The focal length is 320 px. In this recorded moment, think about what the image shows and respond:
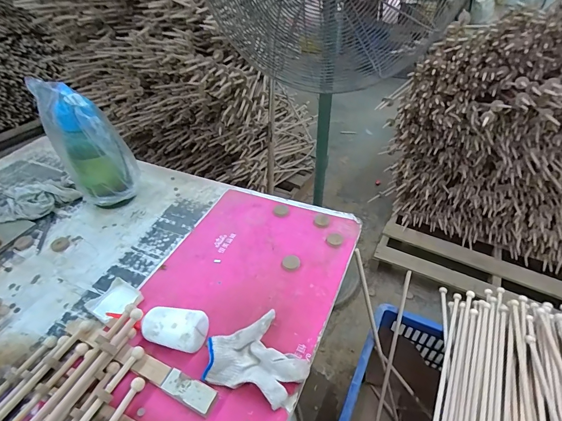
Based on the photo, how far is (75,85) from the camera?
1446mm

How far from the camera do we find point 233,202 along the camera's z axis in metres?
0.783

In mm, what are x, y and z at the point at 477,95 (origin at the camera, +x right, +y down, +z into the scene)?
(658, -385, 1071)

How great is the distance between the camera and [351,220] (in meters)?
0.714

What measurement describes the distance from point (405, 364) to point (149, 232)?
0.754 meters

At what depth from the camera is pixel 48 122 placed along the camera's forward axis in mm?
636

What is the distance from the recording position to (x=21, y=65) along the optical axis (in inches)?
72.39

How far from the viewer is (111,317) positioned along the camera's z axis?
1.834 ft

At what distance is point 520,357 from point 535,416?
113mm

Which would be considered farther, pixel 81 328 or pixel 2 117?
pixel 2 117

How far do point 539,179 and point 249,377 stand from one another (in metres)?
1.202

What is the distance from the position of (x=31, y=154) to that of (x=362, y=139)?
1.795 meters

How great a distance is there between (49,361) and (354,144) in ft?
6.418

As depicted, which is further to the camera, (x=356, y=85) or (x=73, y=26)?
(x=73, y=26)

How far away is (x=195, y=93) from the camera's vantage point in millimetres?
1136

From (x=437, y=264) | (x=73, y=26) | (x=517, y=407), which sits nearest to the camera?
(x=517, y=407)

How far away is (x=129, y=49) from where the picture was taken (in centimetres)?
117.5

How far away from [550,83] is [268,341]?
1.083 m

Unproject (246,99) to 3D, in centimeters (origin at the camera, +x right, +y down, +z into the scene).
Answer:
(-12.1, -39.3, 113.0)

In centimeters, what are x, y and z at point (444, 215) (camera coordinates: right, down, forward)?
(71.7, 2.4, 139.9)

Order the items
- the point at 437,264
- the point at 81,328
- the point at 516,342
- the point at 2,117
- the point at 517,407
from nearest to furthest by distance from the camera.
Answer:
the point at 81,328, the point at 517,407, the point at 516,342, the point at 437,264, the point at 2,117

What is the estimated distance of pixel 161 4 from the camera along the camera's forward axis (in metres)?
1.115

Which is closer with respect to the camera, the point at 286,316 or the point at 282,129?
the point at 286,316
